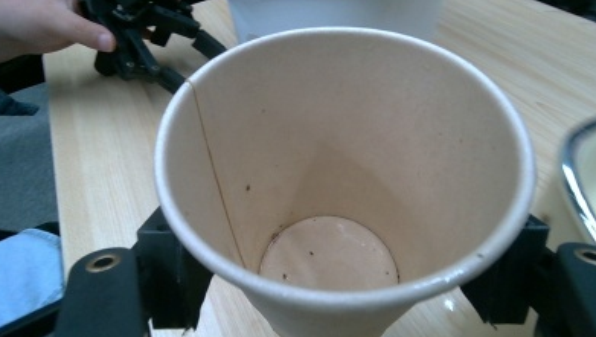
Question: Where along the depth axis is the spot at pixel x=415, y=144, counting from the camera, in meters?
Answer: Looks like 0.096 meters.

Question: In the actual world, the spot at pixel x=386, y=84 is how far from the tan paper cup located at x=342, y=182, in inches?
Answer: My estimate is 2.2 inches.

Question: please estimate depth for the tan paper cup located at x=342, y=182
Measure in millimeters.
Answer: Maybe 140 millimeters.

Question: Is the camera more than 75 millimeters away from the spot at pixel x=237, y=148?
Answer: Yes

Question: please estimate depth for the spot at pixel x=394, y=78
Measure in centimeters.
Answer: Looks like 9.0 centimeters.

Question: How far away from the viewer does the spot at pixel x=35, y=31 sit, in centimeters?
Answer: 28.7 centimeters from the camera.

